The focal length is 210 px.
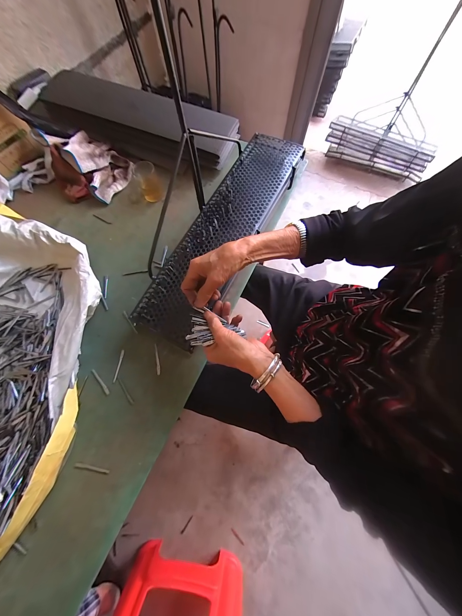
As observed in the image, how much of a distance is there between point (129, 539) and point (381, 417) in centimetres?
109.3

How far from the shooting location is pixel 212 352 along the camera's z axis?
13.30 inches

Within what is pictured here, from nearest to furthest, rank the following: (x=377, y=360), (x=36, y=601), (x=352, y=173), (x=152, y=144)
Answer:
(x=377, y=360)
(x=36, y=601)
(x=152, y=144)
(x=352, y=173)

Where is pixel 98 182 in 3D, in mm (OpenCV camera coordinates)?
(-362, -344, 578)

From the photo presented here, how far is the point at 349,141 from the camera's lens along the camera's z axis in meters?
1.321

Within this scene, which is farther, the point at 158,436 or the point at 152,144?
the point at 152,144

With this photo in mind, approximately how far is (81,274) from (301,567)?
130.2cm

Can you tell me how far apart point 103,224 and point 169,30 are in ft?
3.304

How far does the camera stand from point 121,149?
67.3 cm

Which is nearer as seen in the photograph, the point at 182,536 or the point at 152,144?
the point at 152,144

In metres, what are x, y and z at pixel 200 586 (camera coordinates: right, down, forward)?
(-0.097, 0.880, 0.668)

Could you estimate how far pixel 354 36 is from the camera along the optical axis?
139.0 centimetres

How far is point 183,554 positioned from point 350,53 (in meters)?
2.981

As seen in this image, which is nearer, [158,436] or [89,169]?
[158,436]

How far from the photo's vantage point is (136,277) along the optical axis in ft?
1.724

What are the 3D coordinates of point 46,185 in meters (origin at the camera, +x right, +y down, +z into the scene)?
(-0.557, -0.370, 0.639)

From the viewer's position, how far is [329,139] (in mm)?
1365

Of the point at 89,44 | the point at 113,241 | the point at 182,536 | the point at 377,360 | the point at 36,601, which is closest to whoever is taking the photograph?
the point at 377,360

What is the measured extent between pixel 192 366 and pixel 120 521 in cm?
28.6

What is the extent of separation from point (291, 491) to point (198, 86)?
2032 millimetres

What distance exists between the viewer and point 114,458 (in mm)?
405

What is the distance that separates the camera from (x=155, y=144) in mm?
625

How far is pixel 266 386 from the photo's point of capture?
0.302m
